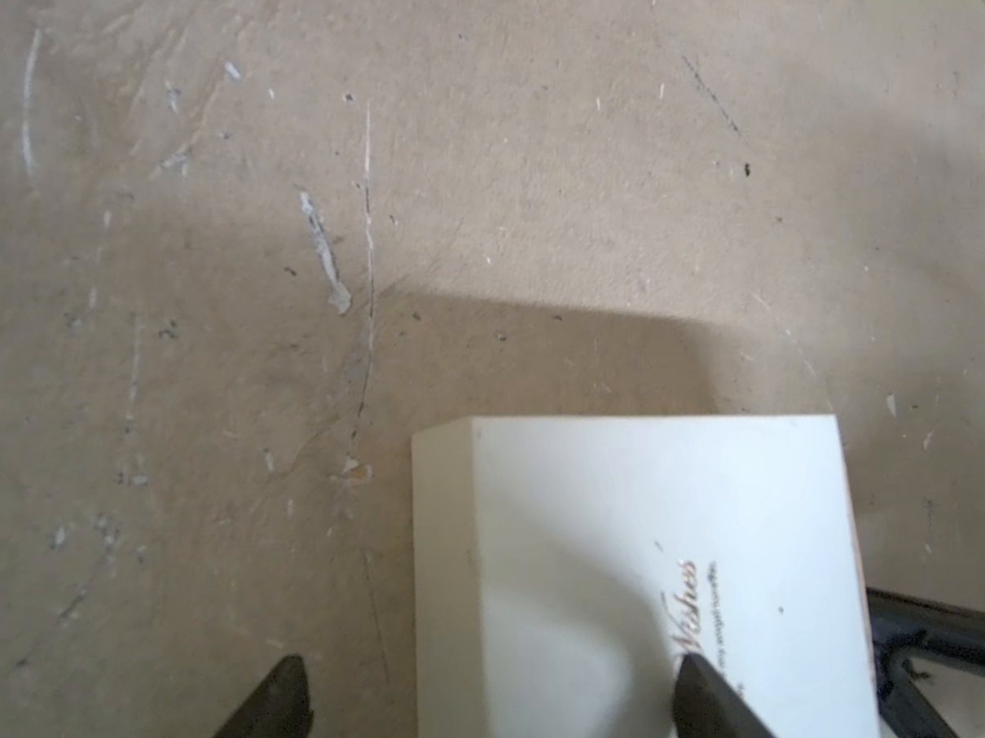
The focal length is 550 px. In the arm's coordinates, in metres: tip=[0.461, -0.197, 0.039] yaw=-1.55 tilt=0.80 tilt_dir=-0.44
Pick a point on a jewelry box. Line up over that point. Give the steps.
Jewelry box: pixel (568, 537)
Spot straight below the gripper: (498, 691)
Gap right in the picture ≈ 0.007 m
Gap up in the picture ≈ 0.024 m
Picture right, in the arm's axes = (cos(yaw), sin(yaw)) = (cos(-1.55), sin(-1.55)) = (0.021, -1.000)
Picture up, in the arm's axes = (-sin(yaw), cos(yaw)) = (1.000, 0.021)
Move = gap right · picture right + gap up · picture up = 0.007 · (0.021, -1.000) + 0.024 · (1.000, 0.021) = (0.024, -0.006) m
New position = tip + move = (0.461, -0.197) + (0.024, -0.006) = (0.485, -0.203) m
Length of the move = √(0.024² + (-0.006)²) = 0.025 m
Lined up before the move (within 0.02 m)? 0.025 ≥ 0.02, so no
